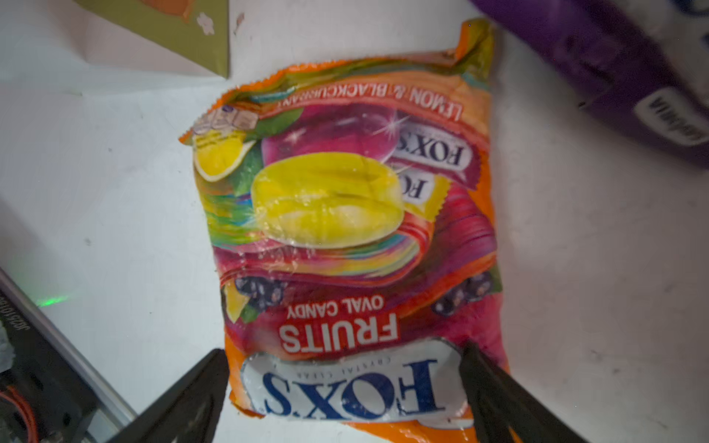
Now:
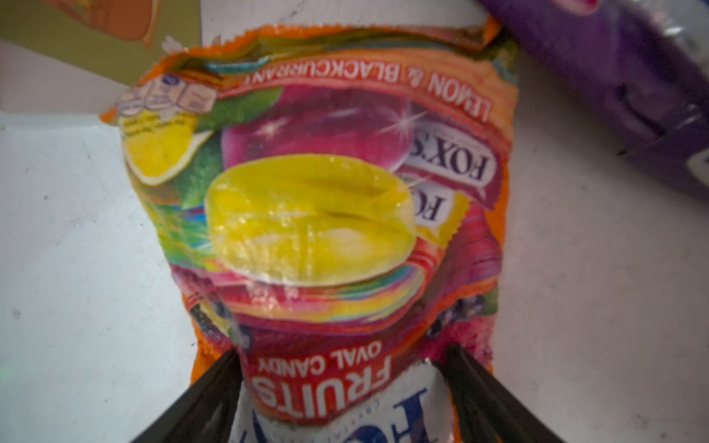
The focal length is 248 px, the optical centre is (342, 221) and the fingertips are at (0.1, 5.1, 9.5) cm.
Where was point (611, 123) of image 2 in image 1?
[566, 76]
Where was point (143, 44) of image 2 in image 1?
[183, 19]
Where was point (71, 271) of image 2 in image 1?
[128, 208]
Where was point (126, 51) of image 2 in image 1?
[172, 24]
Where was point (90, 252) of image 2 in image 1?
[141, 194]
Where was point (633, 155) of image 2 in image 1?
[590, 106]
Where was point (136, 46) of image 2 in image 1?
[177, 20]
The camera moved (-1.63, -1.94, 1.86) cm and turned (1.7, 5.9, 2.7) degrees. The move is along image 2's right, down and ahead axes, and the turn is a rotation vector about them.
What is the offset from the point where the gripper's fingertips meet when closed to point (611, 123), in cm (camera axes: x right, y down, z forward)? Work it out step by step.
Same point in image 1: (566, 76)
Lens distortion: small
Corrected for the turn = (566, 76) rotated by (-1.7, -5.9, -2.7) degrees = (514, 88)
Parallax in x = 514 - 611 = -97 px
Pixels from centre = 514 - 342 = 172 px
Depth = (focal length · move right - pixels from centre · move ahead) / parallax = (248 · (-1.63) - 172 · 1.86) / (-97) = (-404.24 - 319.92) / (-97) = -724.16 / (-97) = 7.5 cm
Right of the camera ≈ 8.1 cm
Down from the camera ≈ -2.7 cm
Offset = (right, down, depth) - fingertips = (8.1, -2.7, 7.5) - (0.1, 5.1, 9.5) = (8.0, -7.8, -2.0) cm
If I closed now, would that point be between the fingertips? no
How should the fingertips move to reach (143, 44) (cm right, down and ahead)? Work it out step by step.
Same point in image 1: (183, 19)
Lens distortion: small, but non-square pixels can throw off triangulation
Estimated depth ≈ 8.8 cm
Right of the camera ≈ -7.1 cm
Down from the camera ≈ -5.9 cm
Offset = (right, down, depth) - fingertips = (-7.1, -5.9, 8.8) - (0.1, 5.1, 9.5) = (-7.2, -11.0, -0.7) cm
If I closed now, would that point be between the fingertips? no
